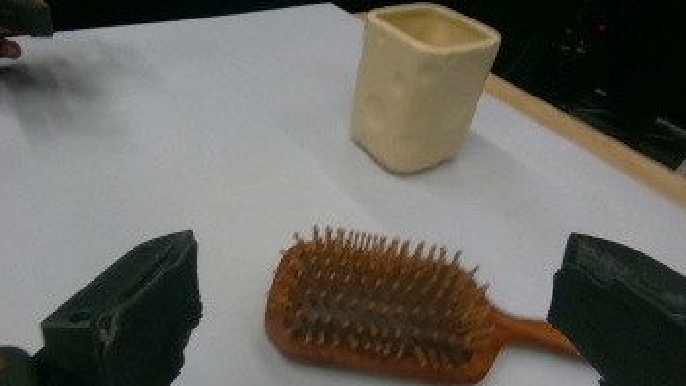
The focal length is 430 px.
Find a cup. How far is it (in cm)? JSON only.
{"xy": [429, 51], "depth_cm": 28.3}
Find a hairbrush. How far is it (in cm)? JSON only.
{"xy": [381, 308], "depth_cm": 22.4}
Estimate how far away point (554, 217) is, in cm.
34.6
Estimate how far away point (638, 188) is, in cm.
39.1
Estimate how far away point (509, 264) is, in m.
0.30
